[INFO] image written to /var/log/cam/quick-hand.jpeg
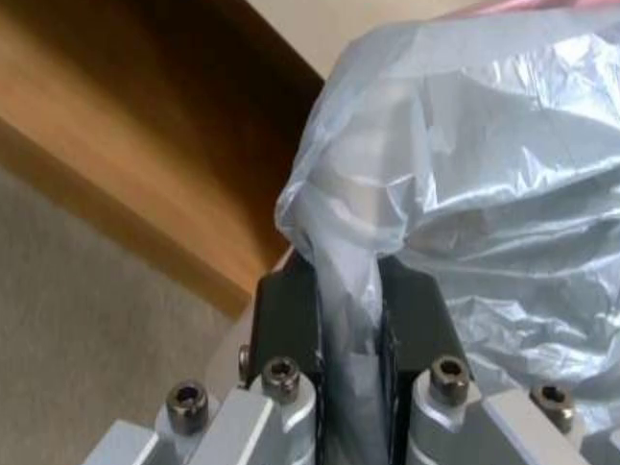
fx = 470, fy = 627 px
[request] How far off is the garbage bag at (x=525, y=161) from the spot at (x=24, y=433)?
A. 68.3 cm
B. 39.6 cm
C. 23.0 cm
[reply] B. 39.6 cm
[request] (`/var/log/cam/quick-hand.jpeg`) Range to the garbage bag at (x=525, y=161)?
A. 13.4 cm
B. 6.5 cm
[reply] A. 13.4 cm
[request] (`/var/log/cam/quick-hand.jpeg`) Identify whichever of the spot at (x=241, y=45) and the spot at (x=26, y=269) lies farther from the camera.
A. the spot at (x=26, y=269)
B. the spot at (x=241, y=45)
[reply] B. the spot at (x=241, y=45)
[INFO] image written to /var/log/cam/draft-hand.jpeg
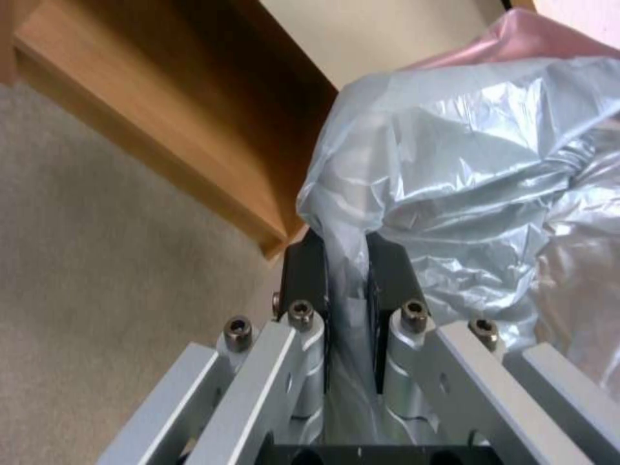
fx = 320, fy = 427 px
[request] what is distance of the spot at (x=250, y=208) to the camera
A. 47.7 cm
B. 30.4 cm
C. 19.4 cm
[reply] A. 47.7 cm
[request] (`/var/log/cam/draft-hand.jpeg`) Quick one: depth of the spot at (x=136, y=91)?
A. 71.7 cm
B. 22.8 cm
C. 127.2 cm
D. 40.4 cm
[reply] D. 40.4 cm
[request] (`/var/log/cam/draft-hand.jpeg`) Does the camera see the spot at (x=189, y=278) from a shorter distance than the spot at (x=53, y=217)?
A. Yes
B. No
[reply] B. No
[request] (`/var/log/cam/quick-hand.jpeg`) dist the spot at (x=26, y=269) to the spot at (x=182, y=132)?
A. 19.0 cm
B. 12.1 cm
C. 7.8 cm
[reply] A. 19.0 cm
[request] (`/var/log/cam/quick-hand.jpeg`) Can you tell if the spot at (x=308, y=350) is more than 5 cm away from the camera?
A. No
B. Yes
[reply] B. Yes
